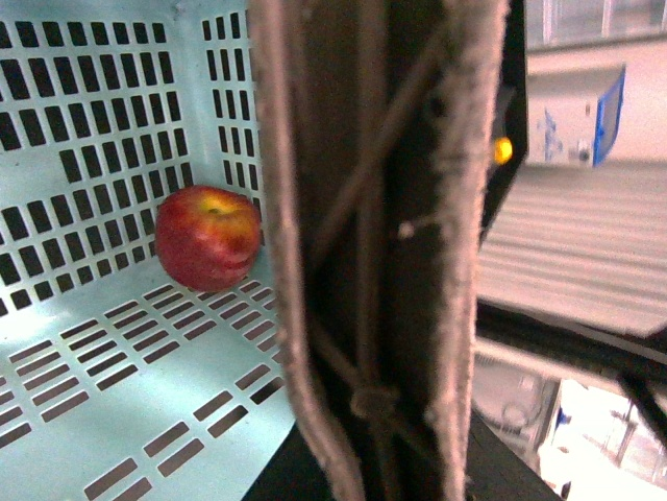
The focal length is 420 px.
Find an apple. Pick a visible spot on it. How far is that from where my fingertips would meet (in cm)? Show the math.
Where the fingertips would meet: at (370, 343), depth ≈ 10.2 cm
Apple: at (210, 236), depth ≈ 29.5 cm
Forward = object depth − fingertip depth = 29.5 − 10.2 = 19.3 cm
Right of the fingertips ≈ -9.7 cm
Down from the fingertips ≈ -3.5 cm
Distance = √(forward² + right² + down²) = √(19.3² + (-9.7)² + (-3.5)²) = 21.9 cm
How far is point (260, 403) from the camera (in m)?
0.246
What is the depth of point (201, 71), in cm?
30.7
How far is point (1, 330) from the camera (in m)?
0.273
